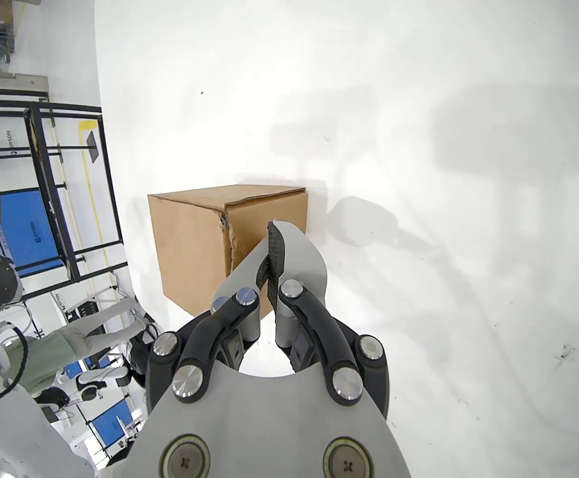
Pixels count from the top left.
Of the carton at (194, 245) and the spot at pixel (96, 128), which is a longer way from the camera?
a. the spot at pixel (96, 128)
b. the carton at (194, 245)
a.
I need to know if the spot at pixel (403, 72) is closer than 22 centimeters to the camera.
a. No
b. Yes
b.
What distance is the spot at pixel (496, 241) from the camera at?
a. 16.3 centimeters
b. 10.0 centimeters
b.
